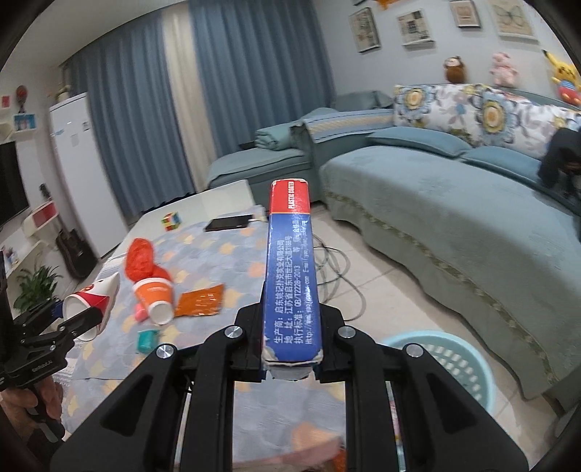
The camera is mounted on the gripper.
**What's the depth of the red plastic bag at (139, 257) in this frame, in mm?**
446 millimetres

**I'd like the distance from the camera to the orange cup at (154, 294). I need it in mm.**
388 millimetres

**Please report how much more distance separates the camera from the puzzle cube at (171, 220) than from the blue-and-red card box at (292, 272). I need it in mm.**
743 millimetres

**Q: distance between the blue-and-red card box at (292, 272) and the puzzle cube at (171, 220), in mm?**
888 millimetres

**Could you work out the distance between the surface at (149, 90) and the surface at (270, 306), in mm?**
2647 millimetres

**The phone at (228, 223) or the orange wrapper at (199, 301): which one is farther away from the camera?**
the phone

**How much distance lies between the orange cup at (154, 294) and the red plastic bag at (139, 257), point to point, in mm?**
120 millimetres

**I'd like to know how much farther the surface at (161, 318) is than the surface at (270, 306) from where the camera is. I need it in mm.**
300 millimetres

